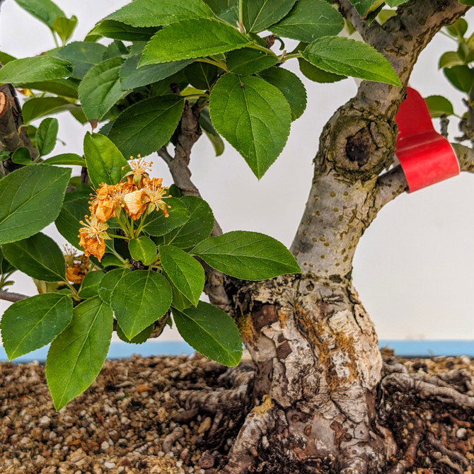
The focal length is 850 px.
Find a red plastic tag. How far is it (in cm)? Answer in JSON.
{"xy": [422, 146], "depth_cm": 40.6}
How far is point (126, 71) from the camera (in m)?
0.335
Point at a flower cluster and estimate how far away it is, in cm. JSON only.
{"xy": [126, 200], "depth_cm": 31.6}
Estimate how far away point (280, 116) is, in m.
0.309
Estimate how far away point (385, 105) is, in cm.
39.6
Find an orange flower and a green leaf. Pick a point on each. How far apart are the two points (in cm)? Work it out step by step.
Orange flower: pixel (93, 237), depth ≈ 32.7 cm
Green leaf: pixel (78, 351), depth ≈ 34.4 cm
Offset in the image plane ≈ 4.7 cm
Depth offset = 34.4 - 32.7 = 1.7 cm
Straight-line distance = sqrt(offset in the image plane^2 + depth offset^2) = sqrt(4.7^2 + 1.7^2) = 5.0 cm
